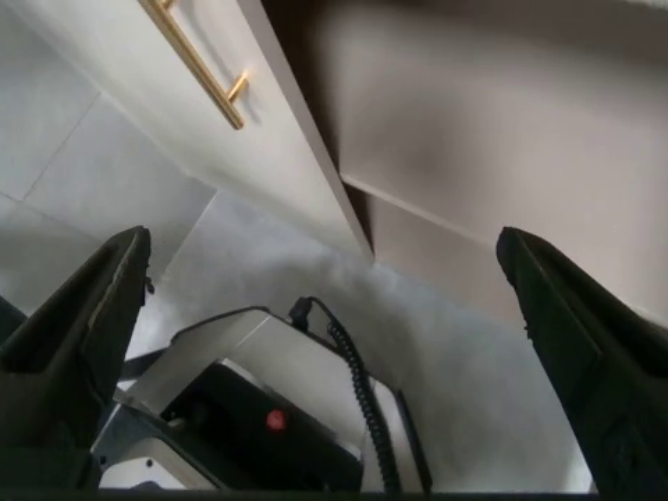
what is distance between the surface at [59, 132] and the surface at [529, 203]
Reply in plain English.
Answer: Somewhere around 64.6 centimetres.
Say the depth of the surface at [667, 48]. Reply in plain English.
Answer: 48.1 centimetres from the camera.
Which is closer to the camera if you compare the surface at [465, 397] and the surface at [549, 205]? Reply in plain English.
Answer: The surface at [549, 205] is in front.
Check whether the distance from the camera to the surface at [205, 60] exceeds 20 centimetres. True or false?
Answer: True
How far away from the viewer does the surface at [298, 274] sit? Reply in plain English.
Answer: 89.7 centimetres.
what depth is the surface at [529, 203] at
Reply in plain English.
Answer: Looks like 46.9 centimetres.
